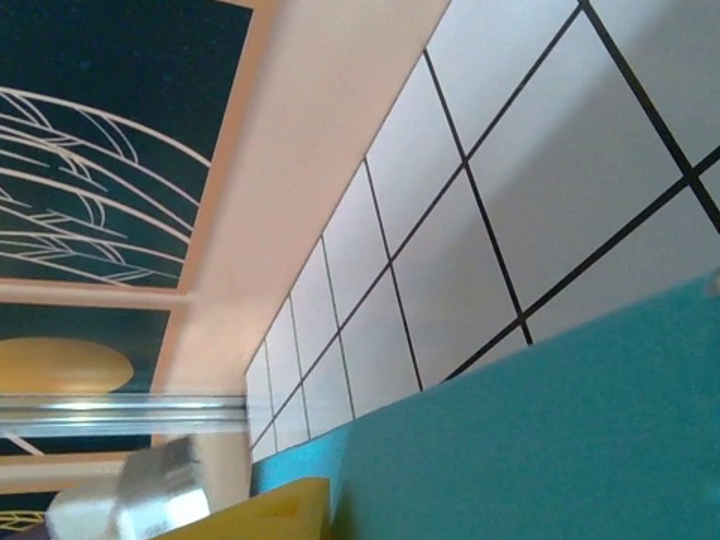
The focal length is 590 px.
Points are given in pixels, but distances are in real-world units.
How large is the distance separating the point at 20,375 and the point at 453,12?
60.8 cm

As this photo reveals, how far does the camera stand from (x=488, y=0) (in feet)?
1.065

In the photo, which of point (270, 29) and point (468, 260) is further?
point (270, 29)

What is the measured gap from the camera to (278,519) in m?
0.074

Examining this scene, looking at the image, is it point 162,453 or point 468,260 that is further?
point 468,260

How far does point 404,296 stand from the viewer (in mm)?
387

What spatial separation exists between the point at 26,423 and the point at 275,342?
0.338m

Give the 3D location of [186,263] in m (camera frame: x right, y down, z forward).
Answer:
(-0.159, -0.006, 0.540)

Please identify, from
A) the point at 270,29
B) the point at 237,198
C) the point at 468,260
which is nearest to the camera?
the point at 468,260

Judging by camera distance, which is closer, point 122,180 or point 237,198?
point 122,180

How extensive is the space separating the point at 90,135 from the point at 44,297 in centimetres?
22.0

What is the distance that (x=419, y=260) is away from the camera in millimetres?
374

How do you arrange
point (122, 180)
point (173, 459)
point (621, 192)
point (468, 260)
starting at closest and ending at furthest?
point (173, 459) < point (621, 192) < point (468, 260) < point (122, 180)

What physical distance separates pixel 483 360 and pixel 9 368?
22.57 inches

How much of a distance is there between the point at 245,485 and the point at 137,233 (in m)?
0.427

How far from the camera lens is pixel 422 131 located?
0.381m

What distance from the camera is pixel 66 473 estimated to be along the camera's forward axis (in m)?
0.706

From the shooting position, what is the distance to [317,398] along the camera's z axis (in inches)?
20.33

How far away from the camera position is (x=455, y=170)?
1.126 feet

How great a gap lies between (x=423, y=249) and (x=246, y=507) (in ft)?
0.982

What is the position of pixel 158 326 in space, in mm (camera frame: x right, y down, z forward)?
(-217, 60, 628)

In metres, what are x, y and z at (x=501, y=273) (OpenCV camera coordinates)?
(0.070, 0.002, 0.297)

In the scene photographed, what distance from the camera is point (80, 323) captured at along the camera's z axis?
23.40 inches
